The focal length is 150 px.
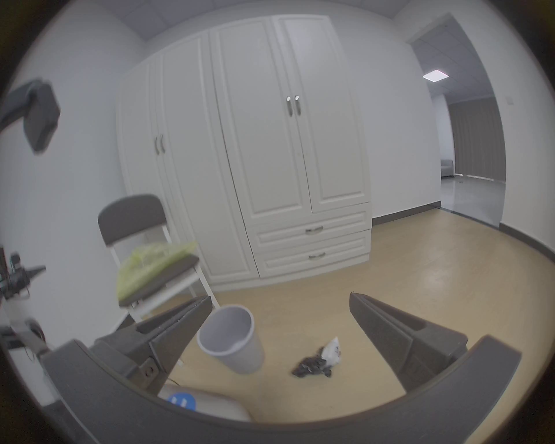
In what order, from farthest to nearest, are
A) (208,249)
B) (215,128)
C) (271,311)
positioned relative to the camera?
(208,249)
(271,311)
(215,128)

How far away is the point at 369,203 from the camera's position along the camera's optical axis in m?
0.84

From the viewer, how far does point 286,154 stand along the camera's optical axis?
0.75 metres

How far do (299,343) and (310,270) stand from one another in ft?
1.61

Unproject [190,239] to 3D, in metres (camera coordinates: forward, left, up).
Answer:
(0.872, 0.556, -0.108)

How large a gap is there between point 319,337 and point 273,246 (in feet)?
1.81

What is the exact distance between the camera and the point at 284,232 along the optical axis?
2.889 feet

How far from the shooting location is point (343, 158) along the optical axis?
2.500 ft

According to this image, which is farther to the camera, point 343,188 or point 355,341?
point 343,188

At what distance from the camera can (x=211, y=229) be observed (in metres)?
0.86

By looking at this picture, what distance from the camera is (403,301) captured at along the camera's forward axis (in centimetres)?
58.6

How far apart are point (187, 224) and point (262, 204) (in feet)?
1.59

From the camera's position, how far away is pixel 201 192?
0.79 meters

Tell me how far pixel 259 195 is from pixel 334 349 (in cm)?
79.3

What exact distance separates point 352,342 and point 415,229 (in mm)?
1336

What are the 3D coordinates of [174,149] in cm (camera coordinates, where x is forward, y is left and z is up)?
(70.3, 59.3, 41.7)

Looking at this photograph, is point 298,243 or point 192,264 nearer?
point 192,264

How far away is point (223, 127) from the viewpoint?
687mm

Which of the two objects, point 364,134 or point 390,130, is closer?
point 364,134

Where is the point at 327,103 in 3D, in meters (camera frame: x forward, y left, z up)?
(0.664, -0.274, 0.645)

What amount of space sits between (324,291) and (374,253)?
1.811 feet

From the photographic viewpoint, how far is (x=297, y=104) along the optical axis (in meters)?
0.67

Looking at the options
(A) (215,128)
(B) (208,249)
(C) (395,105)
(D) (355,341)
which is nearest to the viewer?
(D) (355,341)
